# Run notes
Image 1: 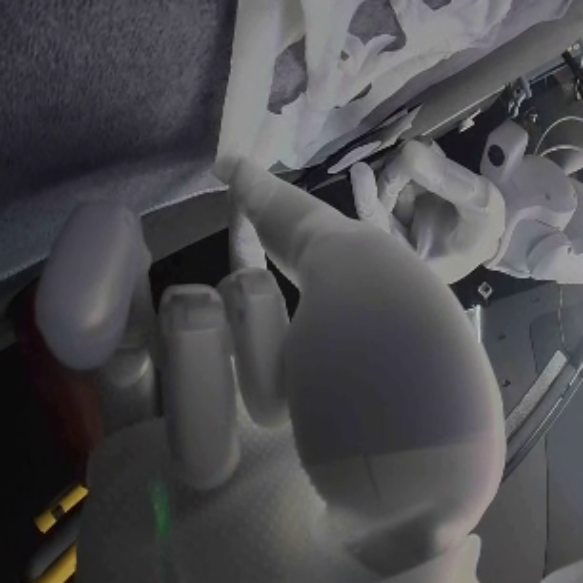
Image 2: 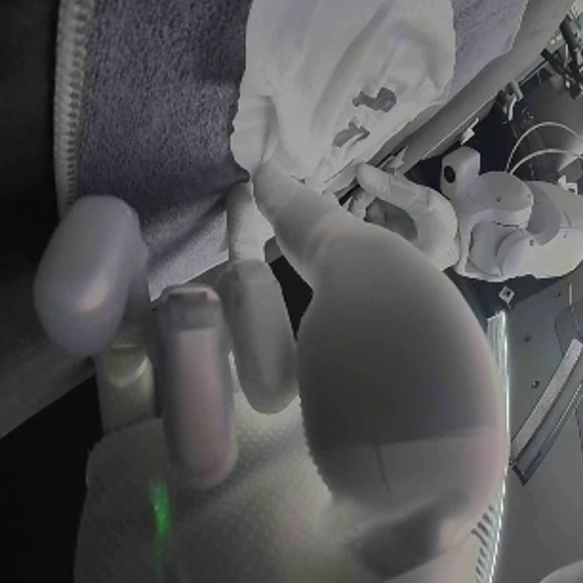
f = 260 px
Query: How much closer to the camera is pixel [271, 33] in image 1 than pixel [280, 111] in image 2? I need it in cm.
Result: 2.9
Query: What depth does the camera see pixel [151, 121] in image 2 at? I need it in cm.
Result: 5.9
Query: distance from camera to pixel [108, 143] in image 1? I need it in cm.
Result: 6.8
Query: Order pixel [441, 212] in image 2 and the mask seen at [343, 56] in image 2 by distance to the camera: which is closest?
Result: mask seen at [343, 56] in image 2
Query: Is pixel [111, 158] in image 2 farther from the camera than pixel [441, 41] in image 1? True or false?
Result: false
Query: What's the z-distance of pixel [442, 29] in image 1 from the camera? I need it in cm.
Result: 9.4
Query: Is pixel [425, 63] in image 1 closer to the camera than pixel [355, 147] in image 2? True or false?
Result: true
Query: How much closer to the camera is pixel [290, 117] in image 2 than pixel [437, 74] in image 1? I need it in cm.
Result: 7.0
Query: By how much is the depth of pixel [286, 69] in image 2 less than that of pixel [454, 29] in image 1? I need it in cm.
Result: 2.2
